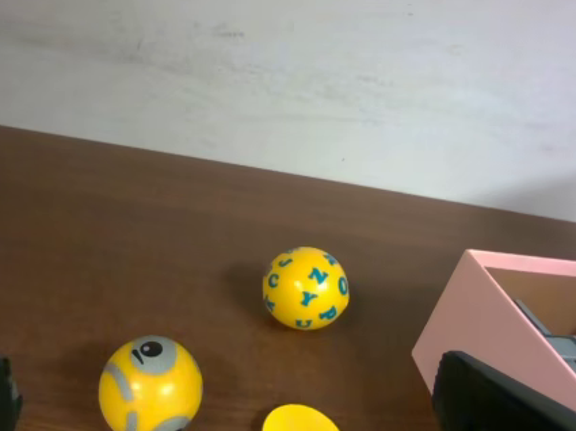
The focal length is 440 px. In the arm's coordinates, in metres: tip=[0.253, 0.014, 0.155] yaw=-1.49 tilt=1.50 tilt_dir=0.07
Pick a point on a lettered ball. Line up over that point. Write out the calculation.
Lettered ball: pixel (305, 283)
Where the gripper would land: below the picture
Error right in the picture ≈ 0.073 m
Error up in the picture ≈ 0.188 m
Picture right, in the arm's axes = (cos(yaw), sin(yaw)) = (cos(-1.49), sin(-1.49)) = (0.081, -0.997)
Picture up, in the arm's axes = (-sin(yaw), cos(yaw)) = (0.997, 0.081)
Move = error right × picture right + error up × picture up = 0.073 × (0.081, -0.997) + 0.188 × (0.997, 0.081) = (0.193, -0.058) m
Target = tip + move = (0.253, 0.014) + (0.193, -0.058) = (0.446, -0.044) m
Length of the move = √(0.193² + (-0.058)²) = 0.202 m
Lined up before the move (within 0.02 m)? 0.202 ≥ 0.02, so no
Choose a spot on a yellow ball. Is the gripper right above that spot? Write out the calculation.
Yellow ball: pixel (152, 376)
Where the gripper would land: below the picture
Error right in the picture ≈ -0.022 m
Error up in the picture ≈ 0.091 m
Picture right, in the arm's axes = (cos(yaw), sin(yaw)) = (cos(-1.49), sin(-1.49)) = (0.081, -0.997)
Picture up, in the arm's axes = (-sin(yaw), cos(yaw)) = (0.997, 0.081)
Move = error right × picture right + error up × picture up = -0.022 × (0.081, -0.997) + 0.091 × (0.997, 0.081) = (0.089, 0.029) m
Target = tip + move = (0.253, 0.014) + (0.089, 0.029) = (0.342, 0.043) m
Length of the move = √(0.089² + 0.029²) = 0.094 m
Lined up (within 0.02 m)? 0.094 ≥ 0.02, so no
